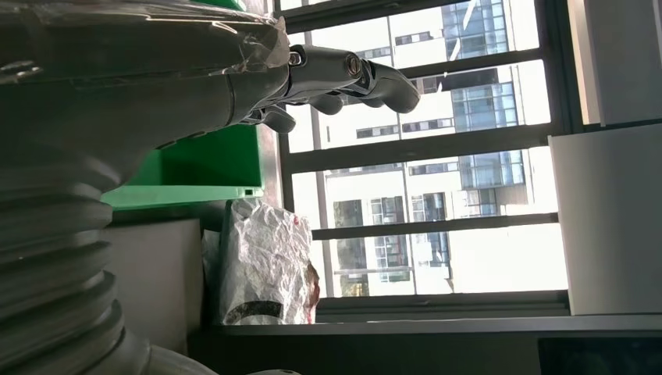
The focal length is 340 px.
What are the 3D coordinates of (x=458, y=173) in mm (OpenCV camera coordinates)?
(942, -122, 2521)

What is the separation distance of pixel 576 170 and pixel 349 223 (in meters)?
1.613

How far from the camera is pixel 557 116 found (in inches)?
90.29

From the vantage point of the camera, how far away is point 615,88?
2128 mm

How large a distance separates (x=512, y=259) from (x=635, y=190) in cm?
85.0

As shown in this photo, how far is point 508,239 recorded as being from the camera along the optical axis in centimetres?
241.3

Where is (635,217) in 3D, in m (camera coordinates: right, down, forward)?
(1.877, 0.171, 2.064)

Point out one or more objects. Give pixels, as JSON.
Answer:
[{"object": "parcel", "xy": [266, 266]}]

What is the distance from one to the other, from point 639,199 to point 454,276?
1243 millimetres

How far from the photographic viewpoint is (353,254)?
8.971ft

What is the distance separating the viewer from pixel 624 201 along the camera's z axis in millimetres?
2087

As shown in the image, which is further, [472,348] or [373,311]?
[373,311]

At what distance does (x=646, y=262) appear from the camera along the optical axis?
2.032m

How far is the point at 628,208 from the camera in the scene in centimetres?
207.9

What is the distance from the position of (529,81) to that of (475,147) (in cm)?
60.1

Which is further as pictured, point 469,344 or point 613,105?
point 613,105

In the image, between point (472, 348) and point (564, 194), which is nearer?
point (472, 348)

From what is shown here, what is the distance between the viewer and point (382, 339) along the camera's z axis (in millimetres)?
384
